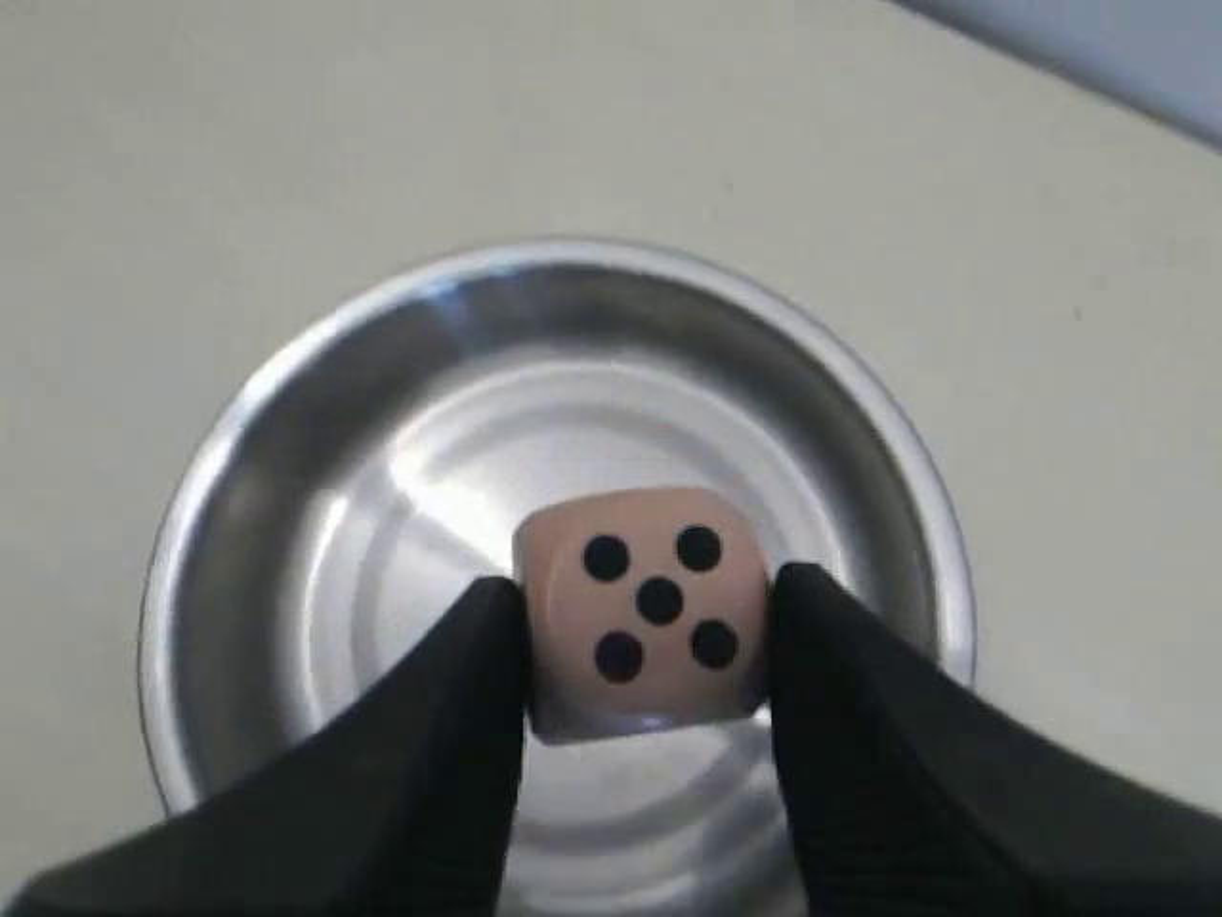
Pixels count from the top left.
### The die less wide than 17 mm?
no

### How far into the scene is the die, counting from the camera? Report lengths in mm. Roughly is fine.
Close to 114 mm.

